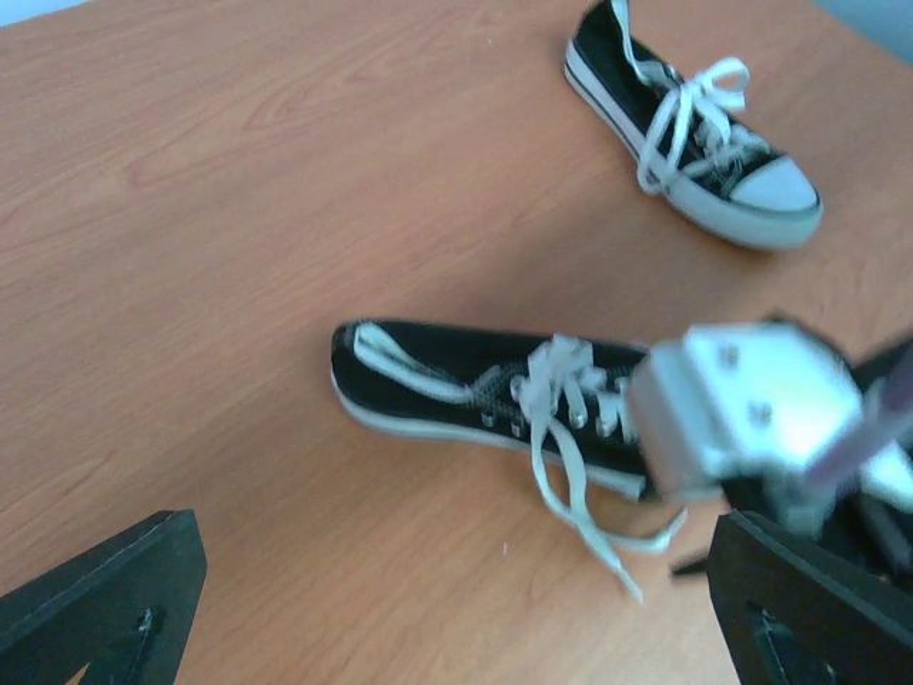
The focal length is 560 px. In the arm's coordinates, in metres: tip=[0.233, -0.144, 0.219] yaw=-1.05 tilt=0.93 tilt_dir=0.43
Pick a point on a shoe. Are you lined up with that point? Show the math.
Shoe: pixel (718, 171)
Going straight down, the gripper lands at: (400, 611)
Gap right in the image ≈ 0.217 m
Gap up in the image ≈ 0.293 m
Image right, in the arm's axes = (cos(yaw), sin(yaw)) = (cos(-1.05), sin(-1.05)) = (0.498, -0.867)
Image up, in the arm's axes = (-sin(yaw), cos(yaw)) = (0.867, 0.498)
Move = gap right × image right + gap up × image up = 0.217 × (0.498, -0.867) + 0.293 × (0.867, 0.498) = (0.362, -0.042) m
Target = tip + move = (0.233, -0.144) + (0.362, -0.042) = (0.595, -0.186) m
Length of the move = √(0.362² + (-0.042)²) = 0.364 m
Lined up (within 0.02 m)? 0.364 ≥ 0.02, so no
